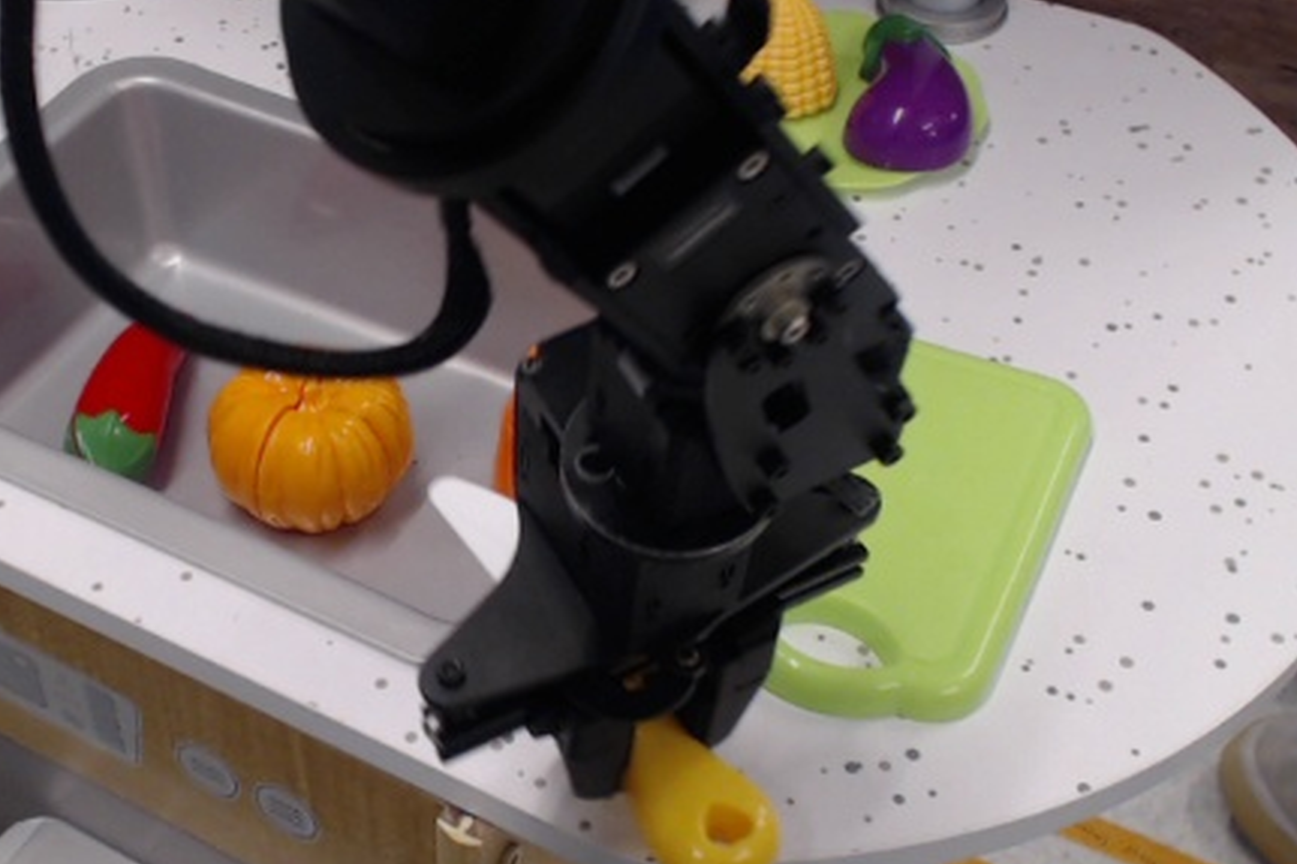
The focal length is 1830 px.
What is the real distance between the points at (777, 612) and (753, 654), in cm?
1.0
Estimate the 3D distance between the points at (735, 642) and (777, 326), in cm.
12.2
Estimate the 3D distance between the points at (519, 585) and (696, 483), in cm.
6.7
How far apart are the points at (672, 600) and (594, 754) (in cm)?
4.9
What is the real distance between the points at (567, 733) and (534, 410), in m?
0.07
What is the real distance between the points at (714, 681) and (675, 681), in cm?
2.5
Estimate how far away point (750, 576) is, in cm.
36.5
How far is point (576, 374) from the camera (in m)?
0.34
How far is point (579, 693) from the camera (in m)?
0.37
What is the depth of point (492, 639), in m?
0.36
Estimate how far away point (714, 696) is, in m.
0.40
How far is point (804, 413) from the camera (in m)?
0.29
